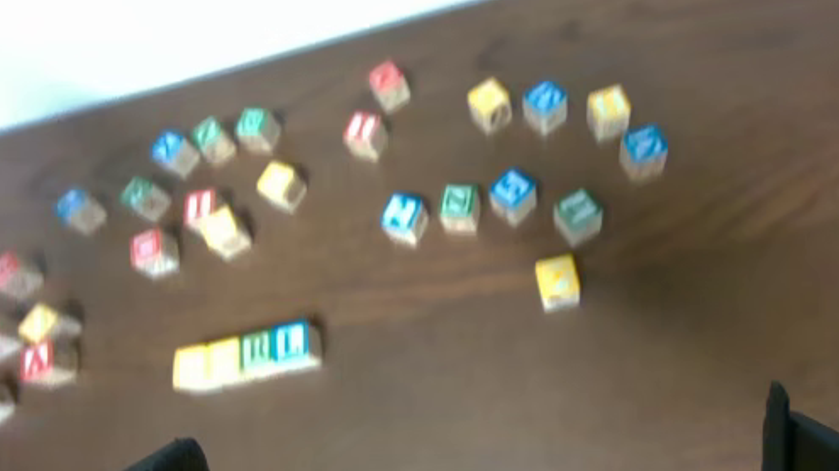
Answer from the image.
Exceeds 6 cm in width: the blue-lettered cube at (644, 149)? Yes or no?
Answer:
No
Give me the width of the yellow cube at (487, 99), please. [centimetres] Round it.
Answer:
About 4 cm
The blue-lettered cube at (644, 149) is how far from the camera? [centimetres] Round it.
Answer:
About 47 cm
